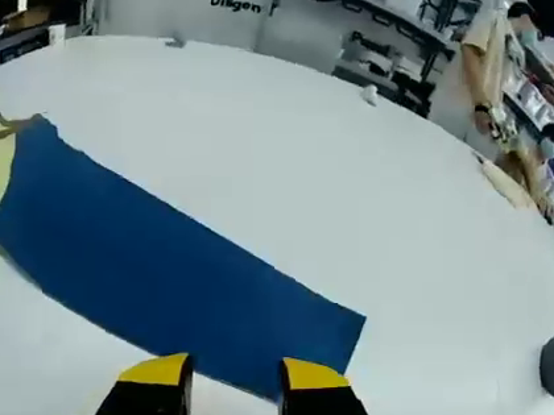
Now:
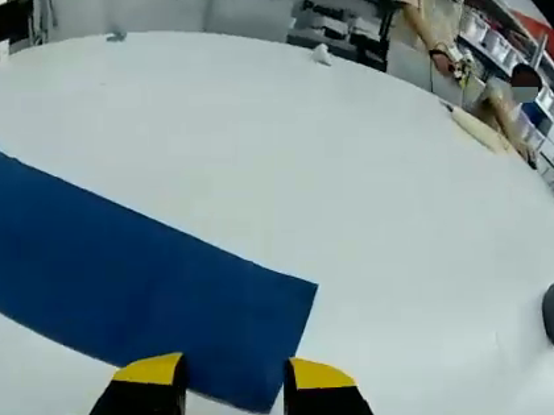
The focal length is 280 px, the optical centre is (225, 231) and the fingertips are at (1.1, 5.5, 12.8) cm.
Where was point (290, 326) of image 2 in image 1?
[337, 349]
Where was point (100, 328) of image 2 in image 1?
[156, 325]
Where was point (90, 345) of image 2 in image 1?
[145, 339]
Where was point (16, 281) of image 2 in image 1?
[75, 271]
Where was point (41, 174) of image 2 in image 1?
[104, 170]
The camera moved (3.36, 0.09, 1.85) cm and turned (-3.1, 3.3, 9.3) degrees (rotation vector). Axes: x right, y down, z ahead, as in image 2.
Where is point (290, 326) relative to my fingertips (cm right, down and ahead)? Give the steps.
Match in image 1: (337, 349)
Lens distortion: too large to triangulate
Estimated depth ~ 16.1 cm
Right of the camera ~ 4.0 cm
Down from the camera ~ 5.8 cm
Offset = (right, down, depth) - fingertips = (4.0, 5.8, 16.1) - (1.1, 5.5, 12.8) = (2.9, 0.3, 3.3) cm
Between the fingers? no
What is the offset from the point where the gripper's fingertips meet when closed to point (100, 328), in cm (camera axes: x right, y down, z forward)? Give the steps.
Match in image 1: (156, 325)
Lens distortion: too large to triangulate
Estimated depth ~ 14.8 cm
Right of the camera ~ -7.4 cm
Down from the camera ~ 5.8 cm
Offset = (right, down, depth) - fingertips = (-7.4, 5.8, 14.8) - (1.1, 5.5, 12.8) = (-8.5, 0.3, 2.0) cm
Between the fingers? no
